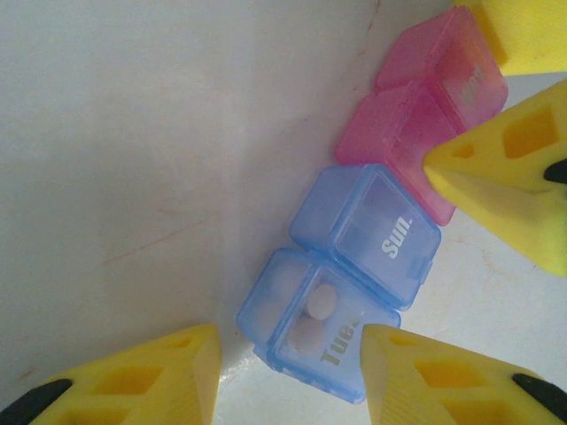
I'm curious how long the container located at x=372, y=222 is. Report lengths in metres. 0.041 m
